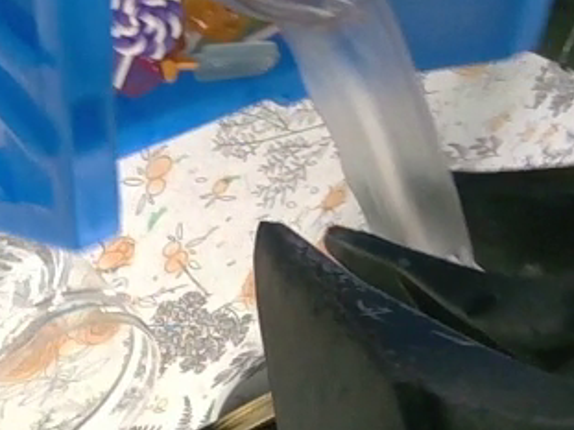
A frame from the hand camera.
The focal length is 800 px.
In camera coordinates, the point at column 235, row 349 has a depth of 460 millimeters.
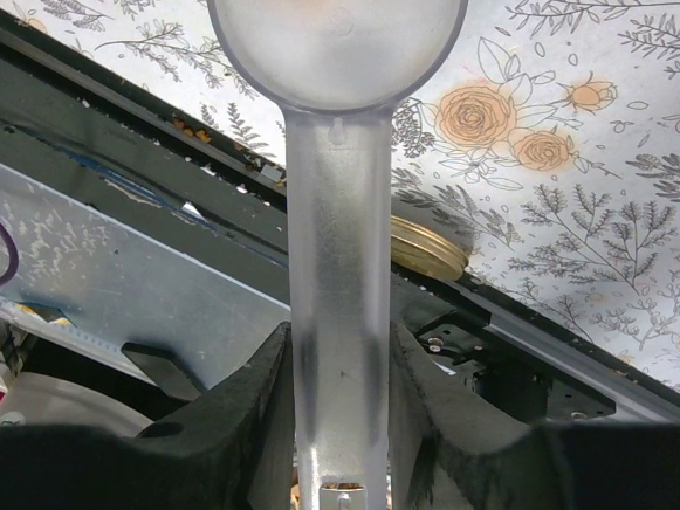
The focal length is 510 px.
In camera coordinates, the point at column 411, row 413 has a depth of 79 millimeters.
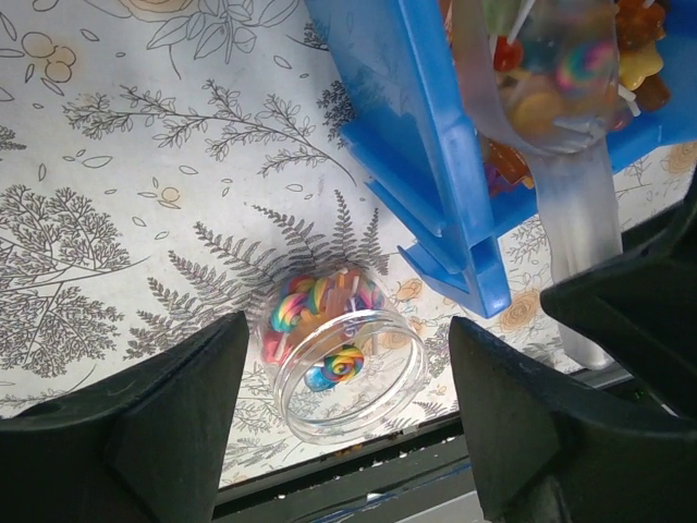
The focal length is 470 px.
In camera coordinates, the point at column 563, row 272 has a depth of 196 millimeters.
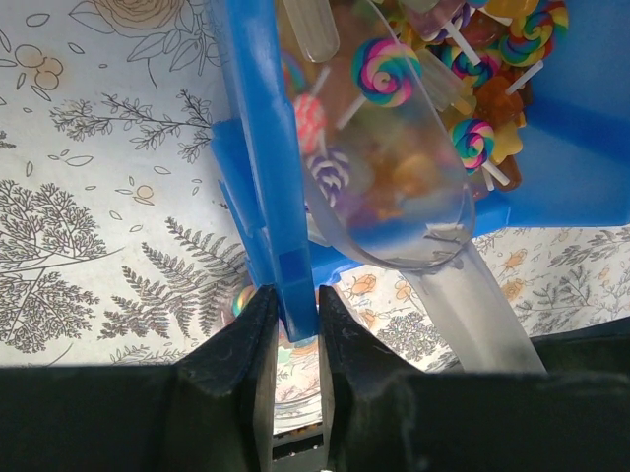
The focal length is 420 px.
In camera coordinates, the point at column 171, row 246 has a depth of 230 millimeters.
